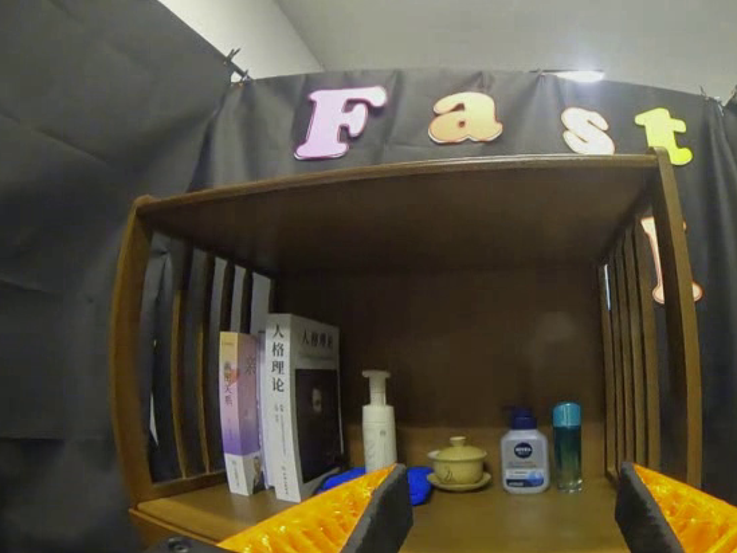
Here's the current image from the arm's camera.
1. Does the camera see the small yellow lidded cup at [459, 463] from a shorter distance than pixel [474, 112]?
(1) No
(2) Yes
(2)
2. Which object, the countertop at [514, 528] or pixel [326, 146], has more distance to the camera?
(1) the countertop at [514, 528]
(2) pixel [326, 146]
(2)
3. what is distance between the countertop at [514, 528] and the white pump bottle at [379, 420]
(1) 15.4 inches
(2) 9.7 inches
(2)
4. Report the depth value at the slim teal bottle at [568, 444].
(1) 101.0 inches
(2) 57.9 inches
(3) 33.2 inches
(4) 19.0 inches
(4)
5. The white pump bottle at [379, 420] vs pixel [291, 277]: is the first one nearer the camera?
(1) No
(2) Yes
(2)
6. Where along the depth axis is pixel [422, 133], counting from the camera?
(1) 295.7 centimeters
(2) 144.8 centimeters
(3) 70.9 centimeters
(2)
